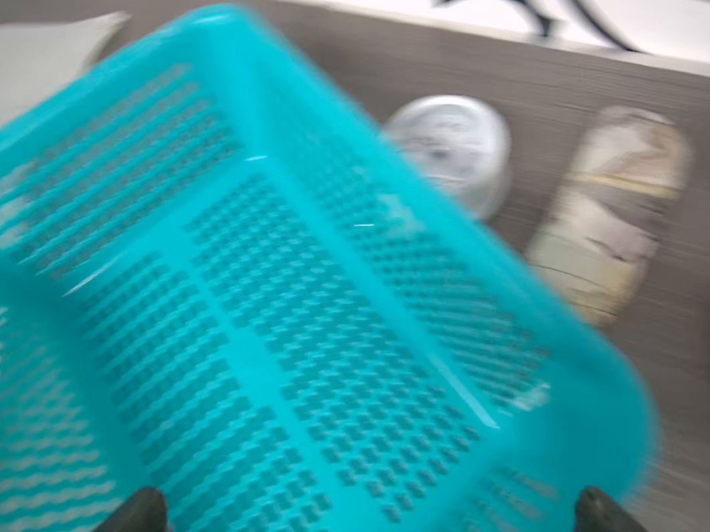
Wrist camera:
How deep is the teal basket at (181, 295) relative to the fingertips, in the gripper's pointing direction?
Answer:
22.0 centimetres
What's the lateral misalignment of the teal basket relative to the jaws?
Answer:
Left by 15.1 centimetres
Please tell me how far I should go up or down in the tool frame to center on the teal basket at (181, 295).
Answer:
Down by 8.6 centimetres
